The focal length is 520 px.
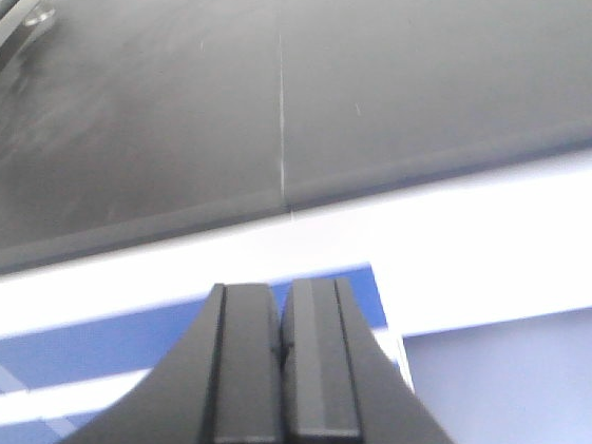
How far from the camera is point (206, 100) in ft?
1.612

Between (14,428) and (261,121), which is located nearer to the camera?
(261,121)

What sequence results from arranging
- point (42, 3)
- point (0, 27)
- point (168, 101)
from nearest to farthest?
point (168, 101) → point (0, 27) → point (42, 3)

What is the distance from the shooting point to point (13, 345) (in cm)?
50.7

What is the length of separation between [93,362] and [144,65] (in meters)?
0.333

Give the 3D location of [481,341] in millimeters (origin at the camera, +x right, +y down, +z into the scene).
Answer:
(363, 233, 1060)

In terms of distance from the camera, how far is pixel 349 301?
0.362 feet

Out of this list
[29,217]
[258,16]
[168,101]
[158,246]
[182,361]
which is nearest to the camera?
[182,361]

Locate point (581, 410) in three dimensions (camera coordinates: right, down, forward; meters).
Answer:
(0.483, 0.318, 0.927)

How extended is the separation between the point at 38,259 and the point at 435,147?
1.029 ft

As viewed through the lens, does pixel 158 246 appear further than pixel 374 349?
Yes

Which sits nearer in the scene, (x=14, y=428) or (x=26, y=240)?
(x=26, y=240)

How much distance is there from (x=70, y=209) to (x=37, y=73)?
34.6cm

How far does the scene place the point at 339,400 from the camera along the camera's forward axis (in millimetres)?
81

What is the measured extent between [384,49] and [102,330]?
0.364 metres

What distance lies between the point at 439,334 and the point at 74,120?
81.3 cm

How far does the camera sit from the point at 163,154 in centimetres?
44.5

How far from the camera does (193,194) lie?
0.394 metres

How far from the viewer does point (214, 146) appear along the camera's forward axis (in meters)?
0.431

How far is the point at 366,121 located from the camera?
1.290 feet

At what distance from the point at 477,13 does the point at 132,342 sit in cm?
44.3

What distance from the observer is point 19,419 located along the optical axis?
633 millimetres

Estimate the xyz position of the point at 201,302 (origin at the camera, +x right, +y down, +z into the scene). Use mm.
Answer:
(-81, 68, 444)
